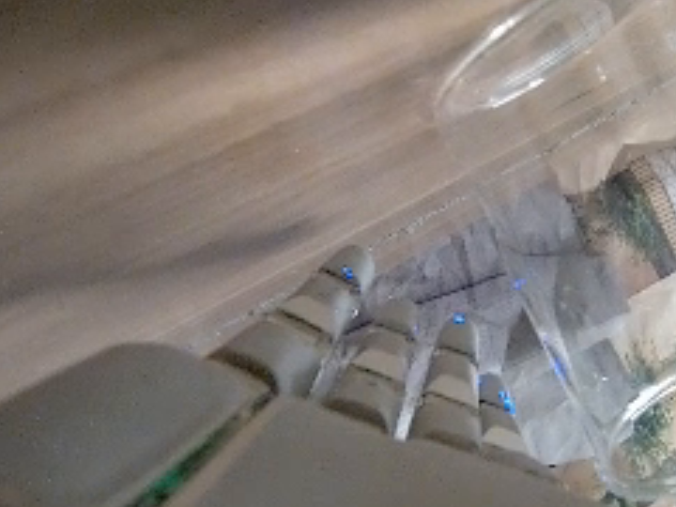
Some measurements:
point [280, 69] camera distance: 0.096 metres
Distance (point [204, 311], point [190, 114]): 0.177 metres
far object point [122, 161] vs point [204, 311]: Point [204, 311]
